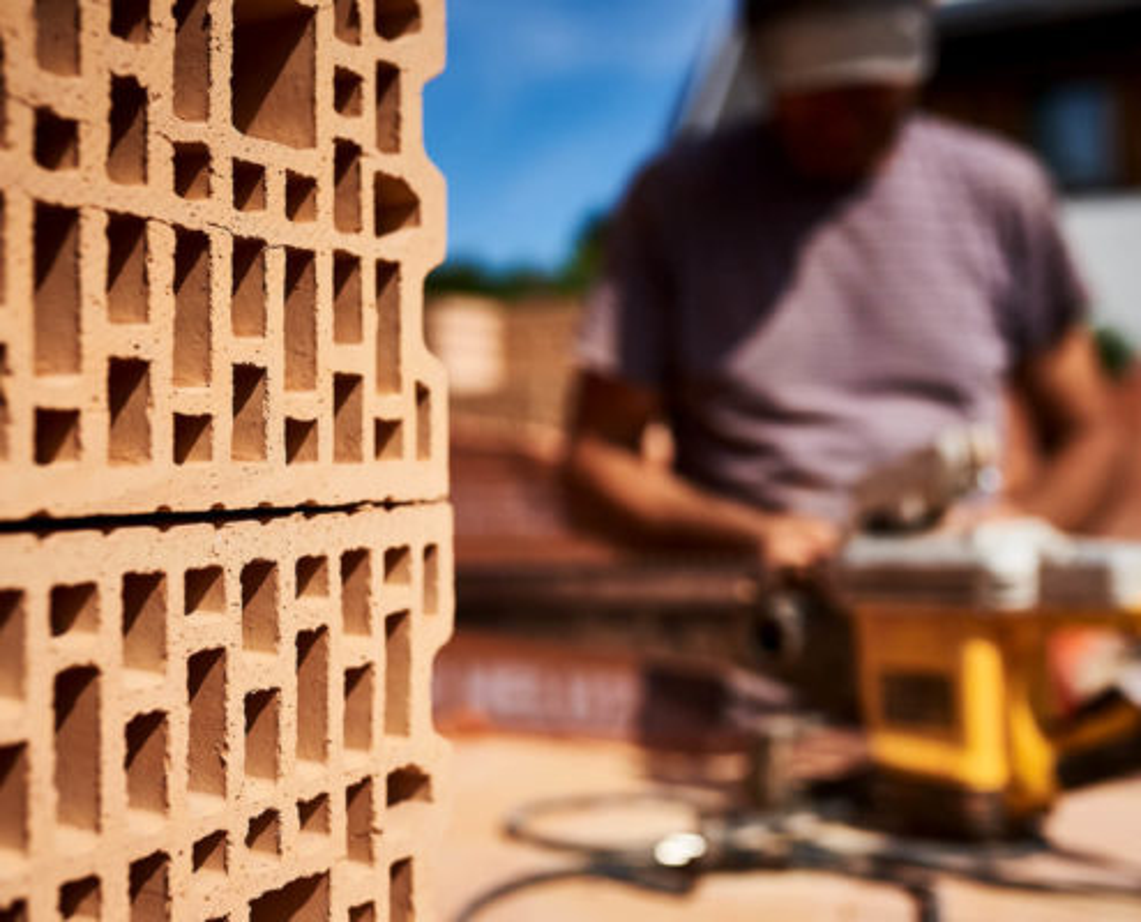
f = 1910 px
is pixel <144, 720> behind the purple t-shirt at pixel <828, 303> depth-wise
(Y/N)
N

Please compute the straight-line distance between pixel <1024, 233> and the purple t-shirt at pixel <828, 303>. Tell me briefly.
Around 0.24 metres, point to point.

From where this photo was taken, how far away is pixel <932, 372>? Answer in a sentence.
Pixel <932, 372> sits about 2.02 metres away.

